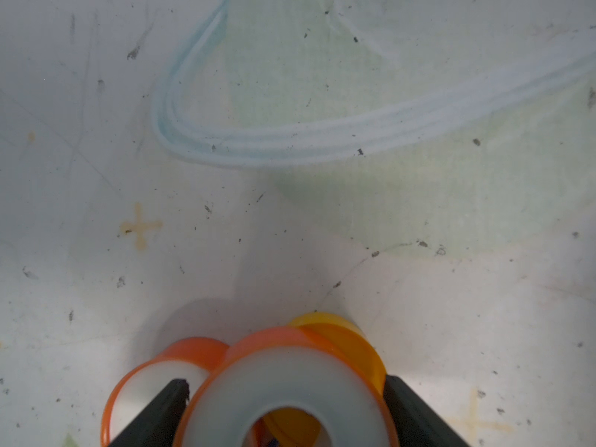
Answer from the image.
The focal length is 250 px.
### which is nearer, the surface at x=388, y=56 or the yellow roll seen at x=344, y=340
The yellow roll seen at x=344, y=340

### Let me know the depth of the surface at x=207, y=345.
Approx. 0.118 metres

### is the surface at x=81, y=322 further away than 0.2 metres from cam
No

